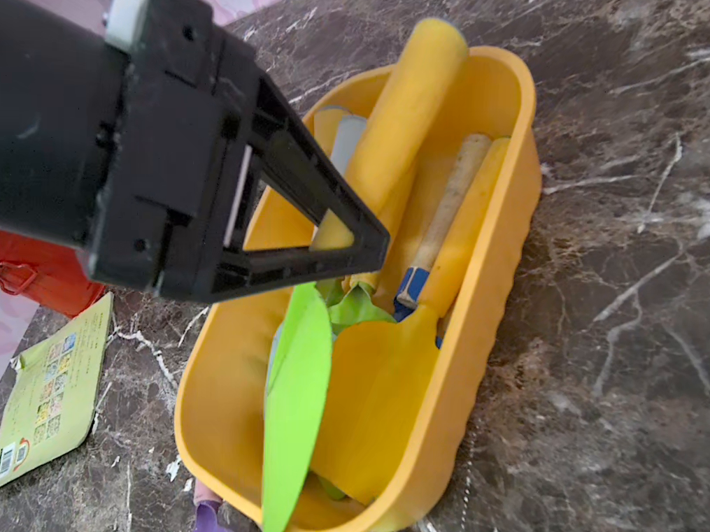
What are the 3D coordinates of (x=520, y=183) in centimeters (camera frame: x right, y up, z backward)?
(7.7, 3.4, -22.6)

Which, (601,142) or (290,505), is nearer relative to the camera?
(290,505)

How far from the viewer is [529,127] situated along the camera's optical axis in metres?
0.22

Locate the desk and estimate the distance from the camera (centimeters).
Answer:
(699, 268), 21.3 centimeters

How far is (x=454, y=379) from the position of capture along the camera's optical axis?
0.20m

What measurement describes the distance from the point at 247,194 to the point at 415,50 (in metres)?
0.10

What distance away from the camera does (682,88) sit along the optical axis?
0.26 m

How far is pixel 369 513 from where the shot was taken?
0.565 feet

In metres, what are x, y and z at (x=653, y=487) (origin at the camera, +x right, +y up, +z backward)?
(0.120, -0.084, -0.182)

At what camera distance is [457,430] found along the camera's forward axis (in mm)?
218

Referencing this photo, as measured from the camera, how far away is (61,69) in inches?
4.63

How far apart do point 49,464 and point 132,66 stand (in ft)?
1.51

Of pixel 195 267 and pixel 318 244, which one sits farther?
pixel 318 244

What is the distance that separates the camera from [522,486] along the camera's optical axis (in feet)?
0.68

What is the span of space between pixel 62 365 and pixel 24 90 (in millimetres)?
481

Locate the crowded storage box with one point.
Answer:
[475, 370]

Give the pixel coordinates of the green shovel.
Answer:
(296, 407)

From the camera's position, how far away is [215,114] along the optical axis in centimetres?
12.2

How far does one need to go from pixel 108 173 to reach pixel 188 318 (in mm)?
313

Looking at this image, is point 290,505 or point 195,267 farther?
point 290,505
